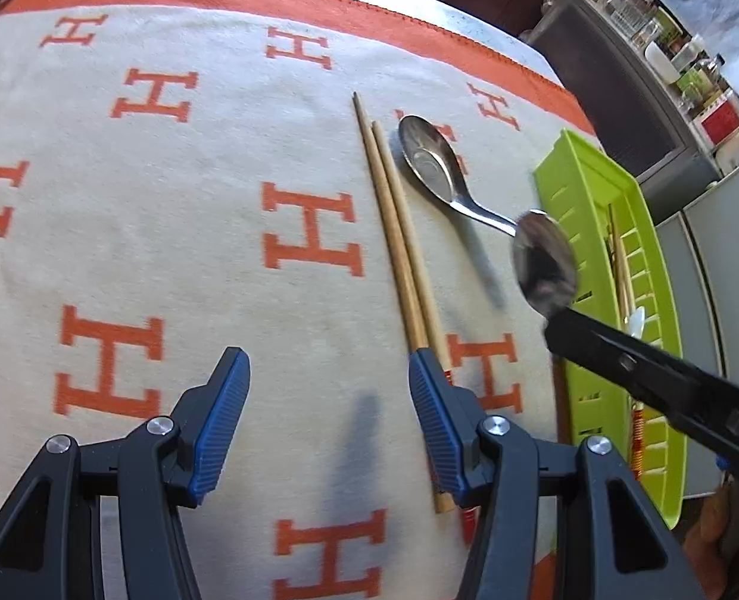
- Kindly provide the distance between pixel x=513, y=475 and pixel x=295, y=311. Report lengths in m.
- 0.110 meters.
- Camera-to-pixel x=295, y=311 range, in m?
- 0.152 meters.
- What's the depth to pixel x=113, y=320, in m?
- 0.119 meters.
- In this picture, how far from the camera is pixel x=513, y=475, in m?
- 0.067 meters.
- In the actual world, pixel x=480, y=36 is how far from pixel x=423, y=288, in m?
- 0.371 meters.
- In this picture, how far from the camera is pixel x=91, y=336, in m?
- 0.113 meters.
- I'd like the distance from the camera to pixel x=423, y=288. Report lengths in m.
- 0.176 meters.
